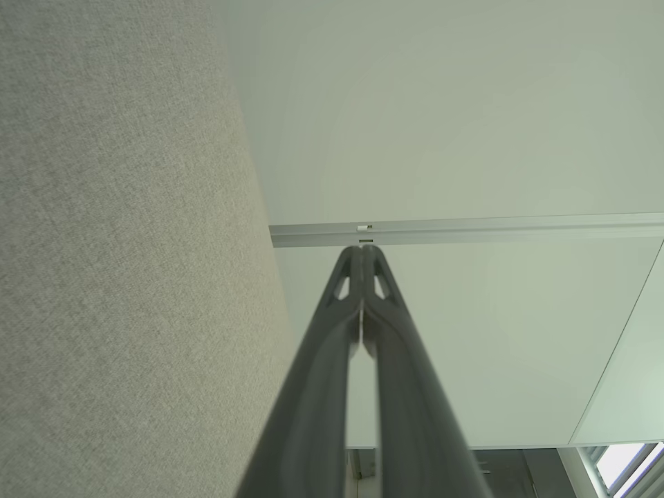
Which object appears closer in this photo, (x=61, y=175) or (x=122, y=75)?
(x=61, y=175)

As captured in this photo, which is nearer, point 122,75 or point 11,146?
point 11,146

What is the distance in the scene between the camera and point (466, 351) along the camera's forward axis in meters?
1.033

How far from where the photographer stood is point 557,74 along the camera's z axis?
60.3cm

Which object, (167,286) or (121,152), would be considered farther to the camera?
(167,286)

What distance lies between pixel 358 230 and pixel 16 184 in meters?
0.717

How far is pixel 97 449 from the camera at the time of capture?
0.179 metres

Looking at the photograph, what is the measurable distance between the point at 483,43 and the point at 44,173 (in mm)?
687

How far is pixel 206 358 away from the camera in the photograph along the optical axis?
0.917 ft

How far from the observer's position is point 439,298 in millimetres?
931

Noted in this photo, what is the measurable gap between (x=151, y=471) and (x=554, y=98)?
818 millimetres

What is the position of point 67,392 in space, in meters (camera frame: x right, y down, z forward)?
(-0.124, 0.067, 0.162)

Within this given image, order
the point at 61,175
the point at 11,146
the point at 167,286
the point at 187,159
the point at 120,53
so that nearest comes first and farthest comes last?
the point at 11,146
the point at 61,175
the point at 120,53
the point at 167,286
the point at 187,159

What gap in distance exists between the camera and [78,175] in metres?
0.167

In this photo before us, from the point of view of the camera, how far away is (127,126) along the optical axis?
0.200 metres

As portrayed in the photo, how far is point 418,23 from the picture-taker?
58.0cm

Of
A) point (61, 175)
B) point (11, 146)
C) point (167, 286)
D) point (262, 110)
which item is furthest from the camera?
point (262, 110)

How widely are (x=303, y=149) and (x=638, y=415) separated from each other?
149.3cm

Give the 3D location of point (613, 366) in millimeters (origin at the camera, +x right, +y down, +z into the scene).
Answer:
(900, 378, 1022)

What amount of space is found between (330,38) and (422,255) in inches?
21.01

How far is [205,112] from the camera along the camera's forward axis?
0.291m

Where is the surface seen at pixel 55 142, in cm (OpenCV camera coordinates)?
(-12.7, -4.9, 15.6)

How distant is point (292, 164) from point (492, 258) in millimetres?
553
